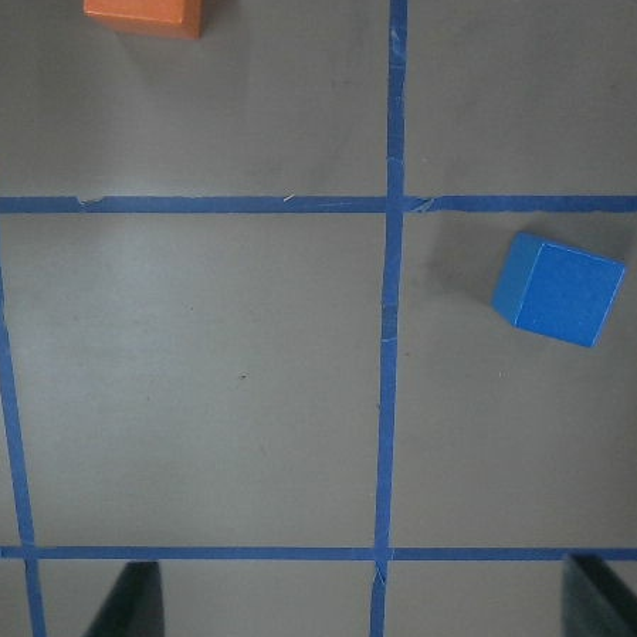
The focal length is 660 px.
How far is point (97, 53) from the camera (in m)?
0.373
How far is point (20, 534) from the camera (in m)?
0.456
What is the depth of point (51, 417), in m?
0.433
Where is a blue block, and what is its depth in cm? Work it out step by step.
Pixel: (556, 288)
Edge pixels: (502, 273), (610, 308)
Size in pixels = √((610 - 502)² + (308 - 273)²) = 114 px
Actual size ≈ 6.3 cm
Depth = focal length × actual size / size in pixels = 660 × 6.3 / 114 = 36.5 cm
